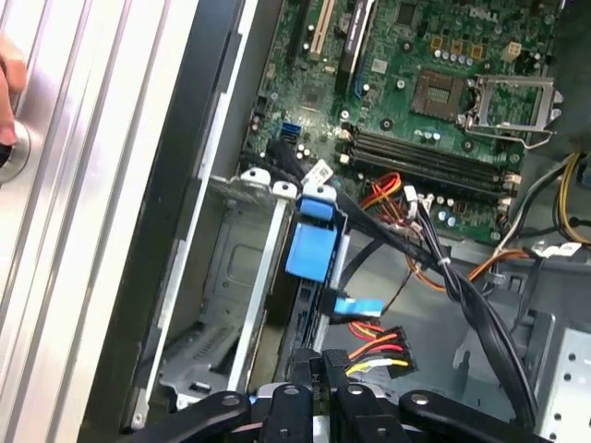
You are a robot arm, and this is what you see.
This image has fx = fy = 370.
proximity winner the spot at 282,39 vs the blue plug near 355,305: The blue plug near 355,305.
farthest of the spot at 283,89 and the spot at 159,245: The spot at 283,89.
measured depth of the spot at 256,361: 194 millimetres.
the spot at 53,415 vs the spot at 193,376 farther: The spot at 53,415.
straight-line distance the blue plug near 355,305 to the spot at 283,89: 230 millimetres.
sensor-to-spot at 302,17 distance: 331 millimetres.
straight-line distance the spot at 53,415 to the spot at 256,361: 287 millimetres.
distance from the spot at 193,376 to the spot at 159,245: 85 millimetres.
